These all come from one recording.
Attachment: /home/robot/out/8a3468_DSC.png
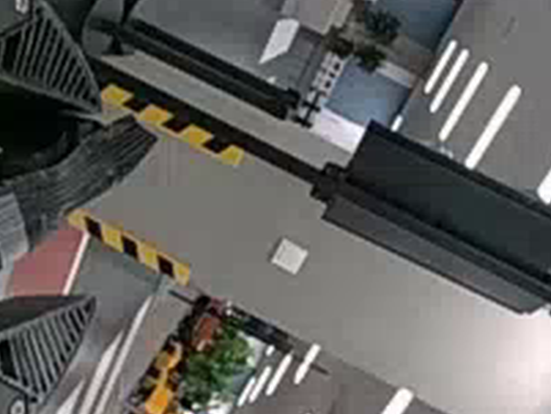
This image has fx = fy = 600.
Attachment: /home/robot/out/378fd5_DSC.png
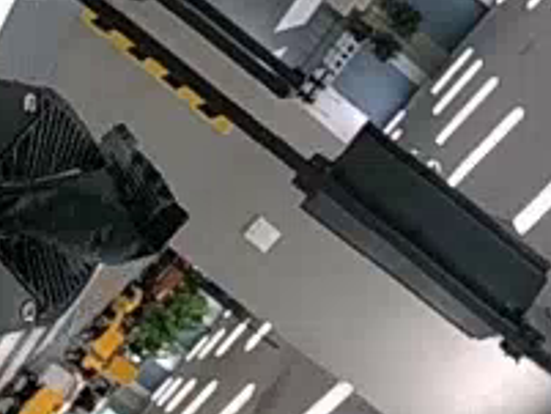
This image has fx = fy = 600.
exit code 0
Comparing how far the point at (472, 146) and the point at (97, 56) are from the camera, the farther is the point at (472, 146).
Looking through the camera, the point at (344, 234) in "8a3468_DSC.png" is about 2.4 meters away.
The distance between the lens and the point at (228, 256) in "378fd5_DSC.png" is 2.6 meters.
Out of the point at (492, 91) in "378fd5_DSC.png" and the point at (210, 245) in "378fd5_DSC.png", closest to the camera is the point at (210, 245) in "378fd5_DSC.png".
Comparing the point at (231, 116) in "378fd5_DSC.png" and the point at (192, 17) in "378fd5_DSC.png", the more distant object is the point at (192, 17) in "378fd5_DSC.png".
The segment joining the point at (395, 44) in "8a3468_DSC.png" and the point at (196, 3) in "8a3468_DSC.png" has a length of 8.1 meters.
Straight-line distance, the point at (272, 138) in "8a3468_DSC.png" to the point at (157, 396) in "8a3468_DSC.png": 8.0 meters.
